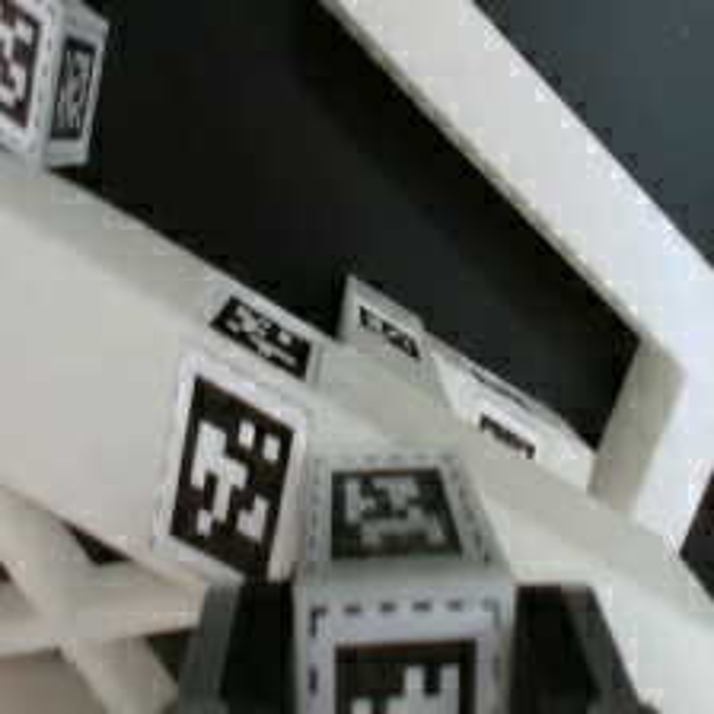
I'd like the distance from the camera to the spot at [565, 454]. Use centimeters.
18.3 cm
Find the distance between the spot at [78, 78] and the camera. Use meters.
0.172 m
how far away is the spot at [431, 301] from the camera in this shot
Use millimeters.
196 mm
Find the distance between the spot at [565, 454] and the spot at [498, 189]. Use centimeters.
6.0 cm
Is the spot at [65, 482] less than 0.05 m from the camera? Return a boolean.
false
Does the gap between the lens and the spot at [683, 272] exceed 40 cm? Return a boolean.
false
